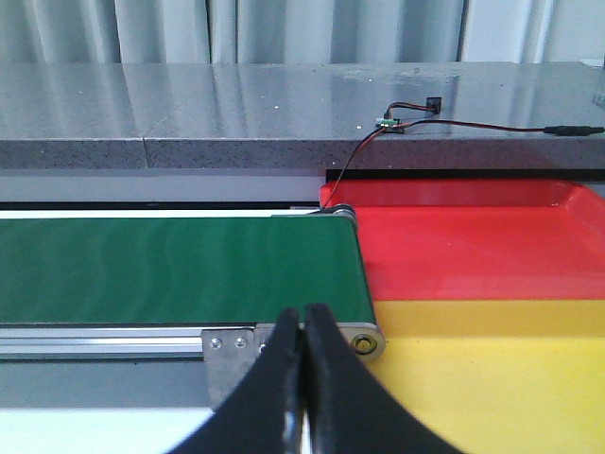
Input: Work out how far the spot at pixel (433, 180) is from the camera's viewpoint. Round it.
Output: Somewhere near 58 cm.
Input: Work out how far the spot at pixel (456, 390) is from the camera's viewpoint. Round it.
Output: Somewhere near 33 cm.
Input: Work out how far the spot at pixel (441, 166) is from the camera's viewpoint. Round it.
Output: Somewhere near 56 cm.
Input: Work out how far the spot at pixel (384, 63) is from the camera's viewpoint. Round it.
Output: Somewhere near 108 cm.
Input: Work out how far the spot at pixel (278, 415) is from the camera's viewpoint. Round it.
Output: Somewhere near 7 cm.
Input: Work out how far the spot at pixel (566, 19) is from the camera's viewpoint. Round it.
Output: Somewhere near 107 cm.
